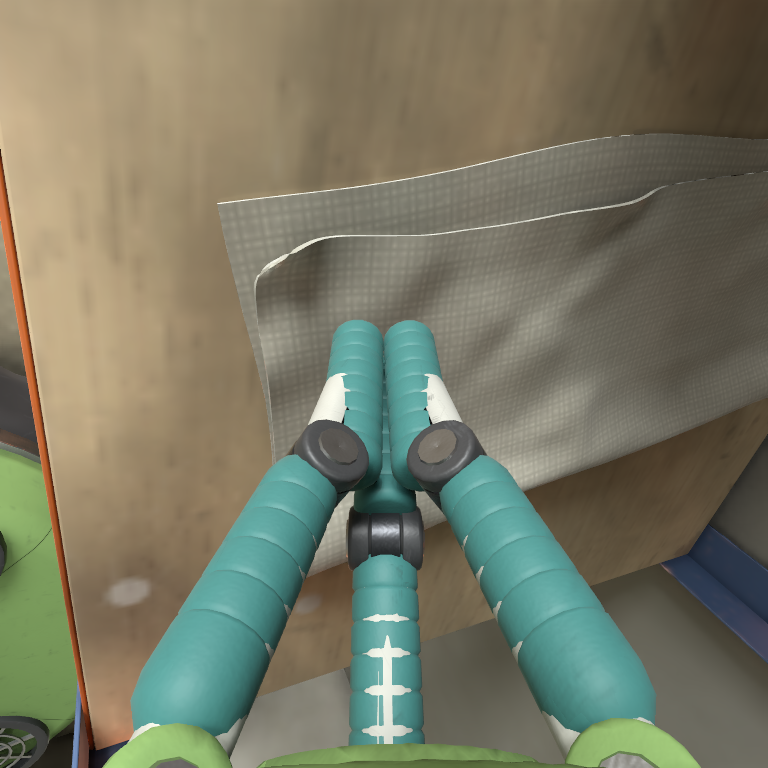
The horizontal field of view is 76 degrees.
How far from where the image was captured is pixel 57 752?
95.3 centimetres

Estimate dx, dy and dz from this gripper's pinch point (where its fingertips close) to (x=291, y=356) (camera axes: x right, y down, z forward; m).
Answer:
(-0.030, -0.006, 0.028)

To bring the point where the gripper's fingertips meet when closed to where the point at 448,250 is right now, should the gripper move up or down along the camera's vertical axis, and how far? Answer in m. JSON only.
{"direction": "up", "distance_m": 0.042}

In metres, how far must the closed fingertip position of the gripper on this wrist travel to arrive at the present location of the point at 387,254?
0.05

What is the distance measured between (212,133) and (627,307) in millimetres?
183

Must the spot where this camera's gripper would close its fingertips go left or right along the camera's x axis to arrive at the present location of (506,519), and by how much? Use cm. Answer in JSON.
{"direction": "right", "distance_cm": 1.9}

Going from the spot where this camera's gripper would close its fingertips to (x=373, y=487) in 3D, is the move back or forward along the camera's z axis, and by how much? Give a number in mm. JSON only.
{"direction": "back", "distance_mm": 25}

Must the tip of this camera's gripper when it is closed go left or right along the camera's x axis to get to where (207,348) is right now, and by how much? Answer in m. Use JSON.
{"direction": "left", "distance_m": 0.054}

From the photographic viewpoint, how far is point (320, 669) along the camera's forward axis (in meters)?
0.27

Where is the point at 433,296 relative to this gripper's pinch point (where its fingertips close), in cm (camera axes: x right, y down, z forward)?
(1.7, -2.8, 4.2)

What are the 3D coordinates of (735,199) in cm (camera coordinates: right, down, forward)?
(15.2, -8.0, 21.3)

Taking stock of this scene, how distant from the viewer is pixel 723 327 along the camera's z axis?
0.859ft

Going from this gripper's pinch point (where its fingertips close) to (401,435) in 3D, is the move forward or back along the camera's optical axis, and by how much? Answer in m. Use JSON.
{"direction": "back", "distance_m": 0.030}

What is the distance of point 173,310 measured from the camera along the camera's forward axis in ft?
0.46

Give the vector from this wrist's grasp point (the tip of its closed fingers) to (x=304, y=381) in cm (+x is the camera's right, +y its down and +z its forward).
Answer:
(-2.7, 0.2, 3.7)

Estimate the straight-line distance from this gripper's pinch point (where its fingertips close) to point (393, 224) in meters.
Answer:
0.05

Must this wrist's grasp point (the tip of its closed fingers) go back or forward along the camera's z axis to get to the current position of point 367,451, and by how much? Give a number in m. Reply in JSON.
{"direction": "back", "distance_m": 0.036}

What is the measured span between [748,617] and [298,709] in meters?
1.03

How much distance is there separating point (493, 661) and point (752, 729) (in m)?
0.34

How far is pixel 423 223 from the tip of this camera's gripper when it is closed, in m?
0.06
